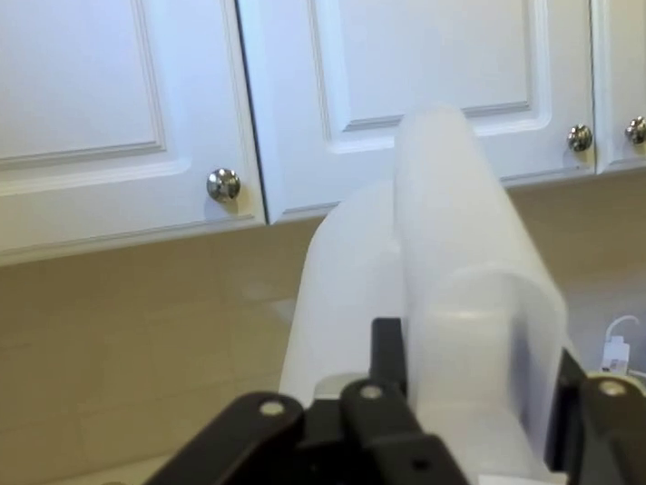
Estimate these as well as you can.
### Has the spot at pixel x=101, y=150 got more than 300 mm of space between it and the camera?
Yep

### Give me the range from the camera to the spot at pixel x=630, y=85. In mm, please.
Maybe 741 mm.

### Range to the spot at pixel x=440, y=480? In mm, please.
Close to 91 mm.

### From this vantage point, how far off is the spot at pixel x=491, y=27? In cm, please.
Close to 69.4 cm.

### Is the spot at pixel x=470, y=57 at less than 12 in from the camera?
Nope

